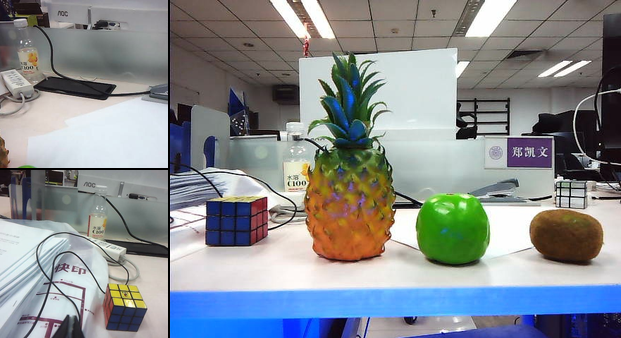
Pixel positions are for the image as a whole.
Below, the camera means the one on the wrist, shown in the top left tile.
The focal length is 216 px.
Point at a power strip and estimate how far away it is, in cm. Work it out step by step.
Location: (16, 83)
Edge pixels: (8, 90), (24, 78)
Span in pixels = √((24 − 8)² + (90 − 78)²) = 20 px
Real span ≈ 6.3 cm
Distance from the camera = focal length × real span / span in pixels = 216 × 6.3 / 20 = 68.0 cm
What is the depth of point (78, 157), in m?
0.427
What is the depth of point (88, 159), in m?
0.422
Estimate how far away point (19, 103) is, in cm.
62.7
